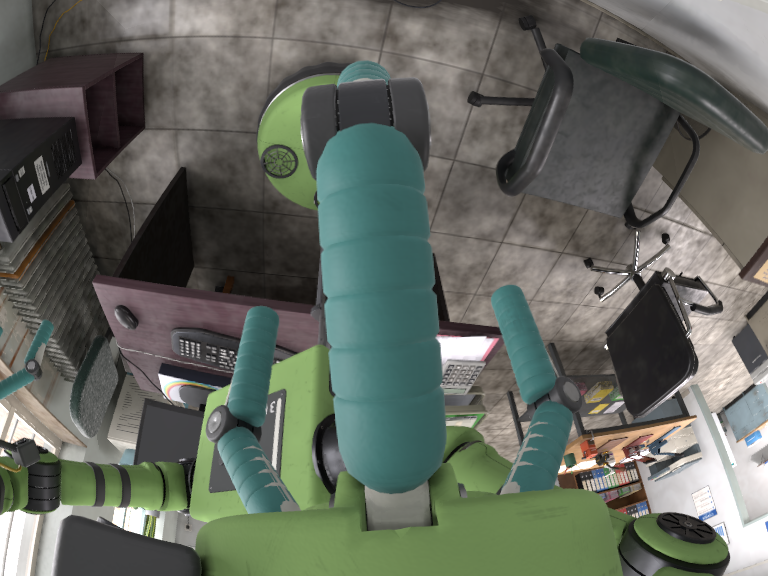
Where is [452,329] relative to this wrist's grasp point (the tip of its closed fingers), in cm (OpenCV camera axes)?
(21.4, 14.2, 103.7)

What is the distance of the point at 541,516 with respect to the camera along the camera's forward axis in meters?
0.039

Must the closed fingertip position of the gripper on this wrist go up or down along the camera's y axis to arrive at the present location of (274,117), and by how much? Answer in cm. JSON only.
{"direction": "up", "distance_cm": 55.2}

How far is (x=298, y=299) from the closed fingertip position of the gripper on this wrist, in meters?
2.063

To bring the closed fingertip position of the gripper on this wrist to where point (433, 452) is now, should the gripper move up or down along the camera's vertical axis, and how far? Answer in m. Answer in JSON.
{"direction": "down", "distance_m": 0.033}

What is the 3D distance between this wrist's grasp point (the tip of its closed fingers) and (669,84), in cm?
76.0

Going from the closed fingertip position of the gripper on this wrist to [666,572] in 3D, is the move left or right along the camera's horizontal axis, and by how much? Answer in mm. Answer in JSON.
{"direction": "right", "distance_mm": 171}

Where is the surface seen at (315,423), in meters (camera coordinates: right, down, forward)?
(-0.081, 0.160, 0.427)

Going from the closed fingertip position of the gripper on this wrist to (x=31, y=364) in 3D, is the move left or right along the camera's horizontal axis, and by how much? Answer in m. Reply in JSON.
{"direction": "left", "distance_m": 0.299}

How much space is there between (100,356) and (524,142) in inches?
75.22

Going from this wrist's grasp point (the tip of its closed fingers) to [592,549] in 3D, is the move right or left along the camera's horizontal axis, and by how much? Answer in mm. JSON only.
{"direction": "right", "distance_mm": 30}

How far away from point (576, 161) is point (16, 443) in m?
1.369

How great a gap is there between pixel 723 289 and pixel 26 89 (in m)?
4.450

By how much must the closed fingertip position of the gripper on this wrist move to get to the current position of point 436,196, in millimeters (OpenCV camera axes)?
(240, -403, 1565)

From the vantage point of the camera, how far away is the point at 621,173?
1072 millimetres

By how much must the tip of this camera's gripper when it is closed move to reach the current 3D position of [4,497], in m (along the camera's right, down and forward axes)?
(-0.421, 0.247, 0.094)

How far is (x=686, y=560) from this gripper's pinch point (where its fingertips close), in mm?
263

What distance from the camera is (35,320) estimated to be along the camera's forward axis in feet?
3.872

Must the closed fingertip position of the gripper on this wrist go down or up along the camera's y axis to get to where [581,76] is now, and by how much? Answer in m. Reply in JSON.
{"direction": "up", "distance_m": 0.568}

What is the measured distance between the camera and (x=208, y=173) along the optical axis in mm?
1516
